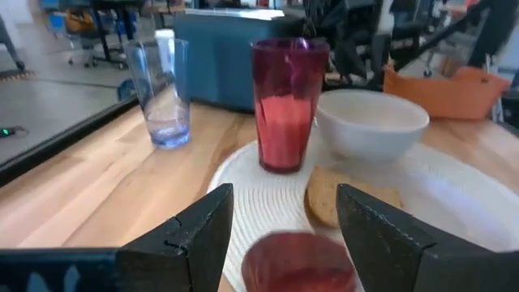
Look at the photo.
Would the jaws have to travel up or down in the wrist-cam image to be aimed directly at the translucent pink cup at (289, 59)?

up

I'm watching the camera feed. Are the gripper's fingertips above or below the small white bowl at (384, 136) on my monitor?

below

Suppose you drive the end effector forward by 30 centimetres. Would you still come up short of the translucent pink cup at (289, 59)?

no

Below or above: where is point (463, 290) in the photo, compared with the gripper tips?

below

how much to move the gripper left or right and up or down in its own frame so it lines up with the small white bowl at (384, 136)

right: 14.1 centimetres; down: 4.1 centimetres

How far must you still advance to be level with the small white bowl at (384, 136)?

21.4 centimetres

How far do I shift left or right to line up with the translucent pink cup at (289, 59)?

right: 1.6 centimetres

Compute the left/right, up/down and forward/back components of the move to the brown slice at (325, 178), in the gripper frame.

right: 6.2 centimetres; down: 7.9 centimetres; forward: 17.5 centimetres

